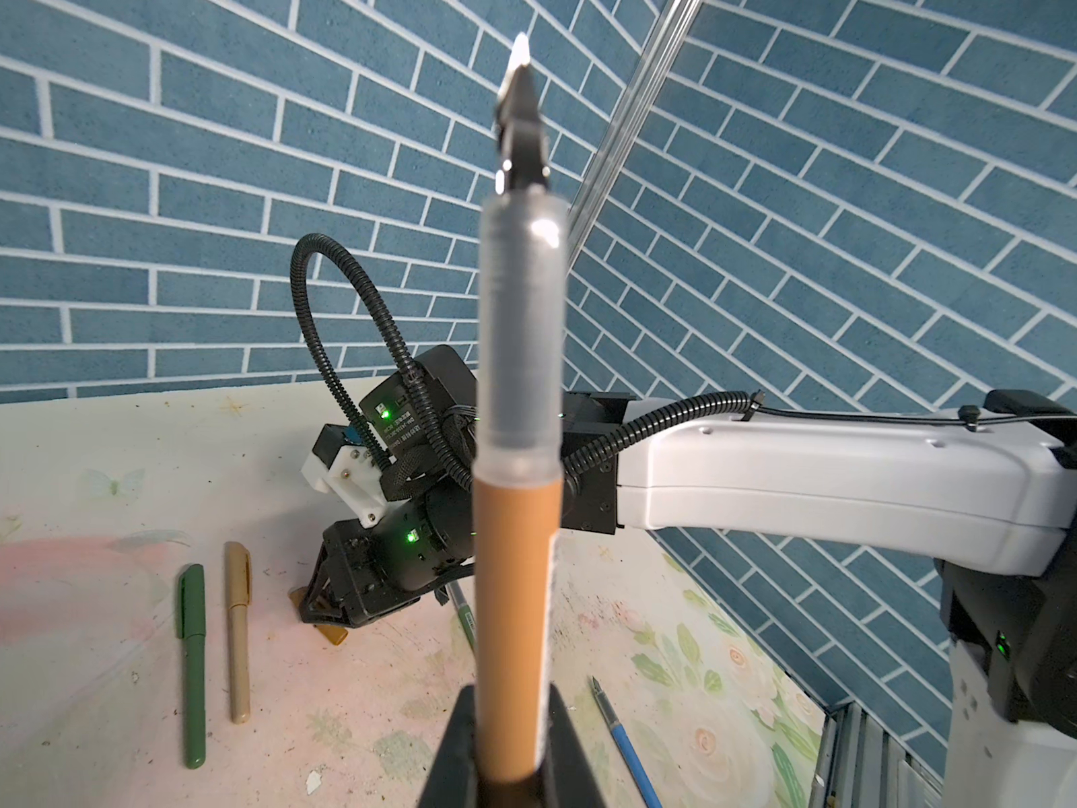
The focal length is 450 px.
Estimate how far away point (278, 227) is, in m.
0.467
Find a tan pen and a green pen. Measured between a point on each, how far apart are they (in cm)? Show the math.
Tan pen: at (237, 557), depth ≈ 38.9 cm
Green pen: at (192, 579), depth ≈ 35.9 cm
Difference in the image plane ≈ 2.0 cm
Depth difference = 38.9 − 35.9 = 3.0 cm
Distance = √(difference in the image plane² + depth difference²) = √(2.0² + 3.0²) = 3.6 cm
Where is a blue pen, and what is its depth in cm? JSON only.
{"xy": [600, 697], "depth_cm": 45.1}
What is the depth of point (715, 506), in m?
0.216
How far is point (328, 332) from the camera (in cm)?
59.0
